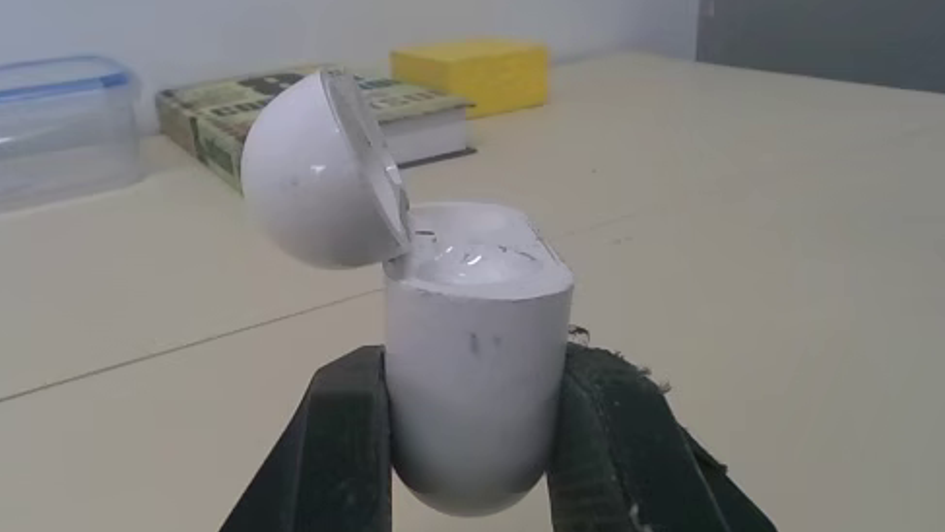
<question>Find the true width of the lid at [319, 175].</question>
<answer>16 mm</answer>
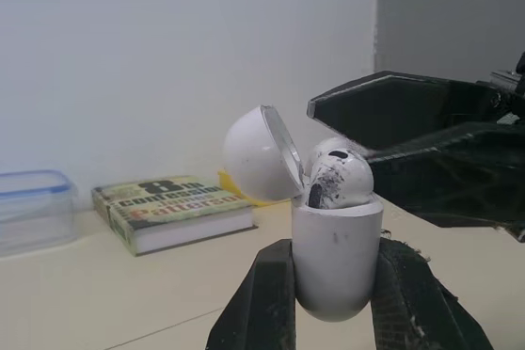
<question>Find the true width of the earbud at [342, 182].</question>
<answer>13 mm</answer>
